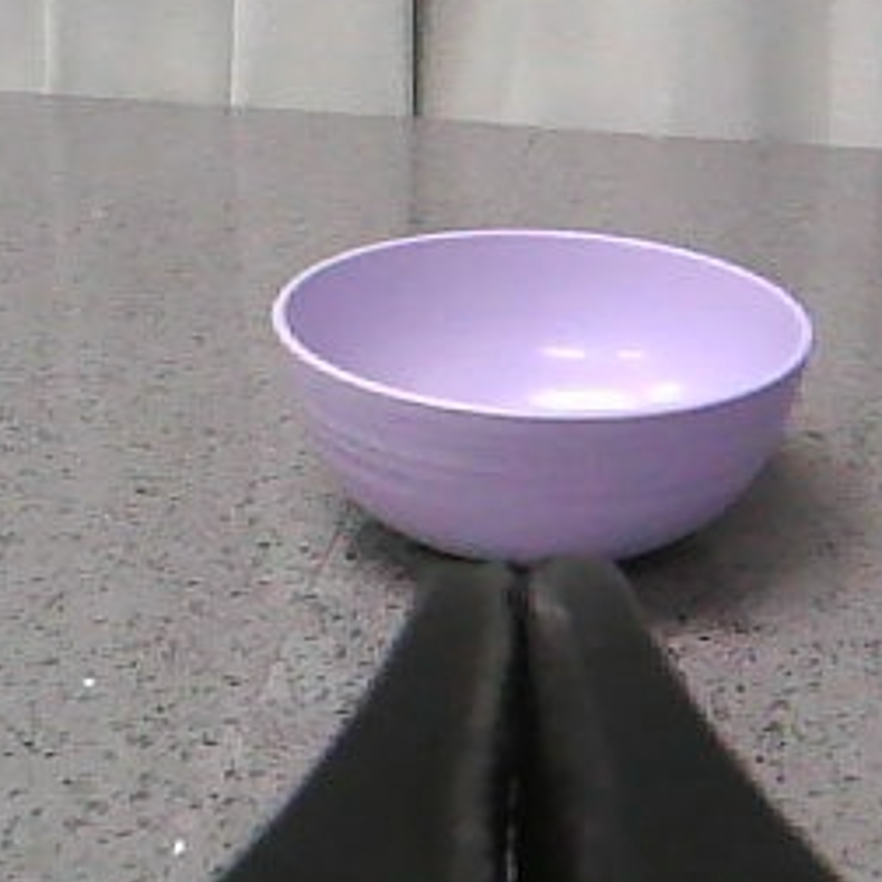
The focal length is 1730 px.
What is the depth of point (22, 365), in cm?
53.6
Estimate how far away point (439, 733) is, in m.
0.091
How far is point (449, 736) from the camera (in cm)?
9.1
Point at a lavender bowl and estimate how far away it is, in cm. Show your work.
Pixel: (484, 449)
Opposite edges: (302, 395), (792, 395)
Size in the image = 792 - 302 = 490 px
Actual size ≈ 11.2 cm
Depth = focal length · actual size / size in the image = 1730 · 11.2 / 490 = 39.5 cm
